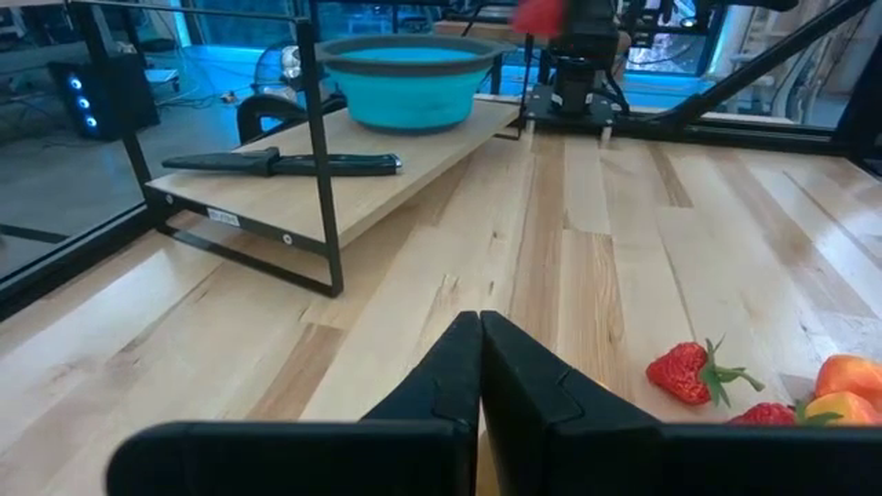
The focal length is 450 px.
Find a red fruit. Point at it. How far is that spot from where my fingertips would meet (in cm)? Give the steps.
Where the fingertips would meet: at (485, 330), depth ≈ 11.0 cm
Red fruit: at (684, 372), depth ≈ 24.0 cm
Ahead = object depth - fingertip depth = 24.0 - 11.0 = 13.0 cm
Right of the fingertips ≈ 12.0 cm
Down from the fingertips ≈ 4.6 cm
Straight-line distance = sqrt(ahead^2 + right^2 + down^2) = sqrt(13.0^2 + 12.0^2 + 4.6^2) = 18.3 cm
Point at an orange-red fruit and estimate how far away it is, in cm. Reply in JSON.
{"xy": [849, 372], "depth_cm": 23.6}
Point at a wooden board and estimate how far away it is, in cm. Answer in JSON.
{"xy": [277, 200], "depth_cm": 35.1}
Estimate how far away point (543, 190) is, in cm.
48.2
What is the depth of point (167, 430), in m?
0.033
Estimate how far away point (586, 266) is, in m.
0.362
